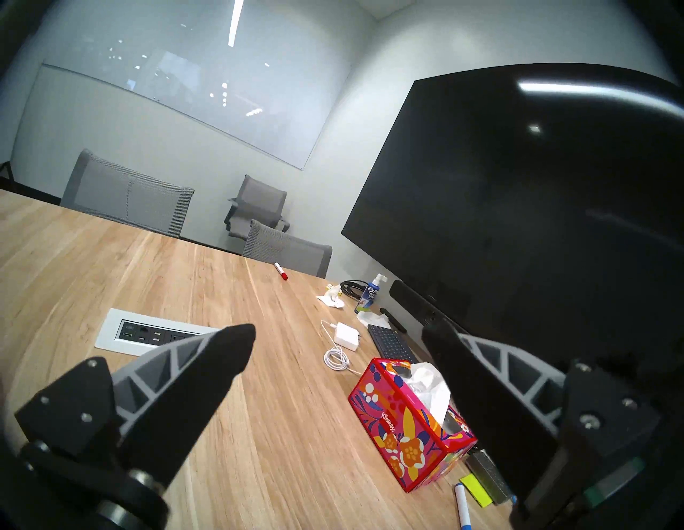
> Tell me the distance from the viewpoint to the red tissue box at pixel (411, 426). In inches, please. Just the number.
16.4
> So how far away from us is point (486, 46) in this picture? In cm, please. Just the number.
114.5
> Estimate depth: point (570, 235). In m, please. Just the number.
0.610
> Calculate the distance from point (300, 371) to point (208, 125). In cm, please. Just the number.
242.9
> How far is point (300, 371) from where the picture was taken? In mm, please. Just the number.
570
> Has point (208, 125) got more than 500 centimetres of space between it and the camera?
No.
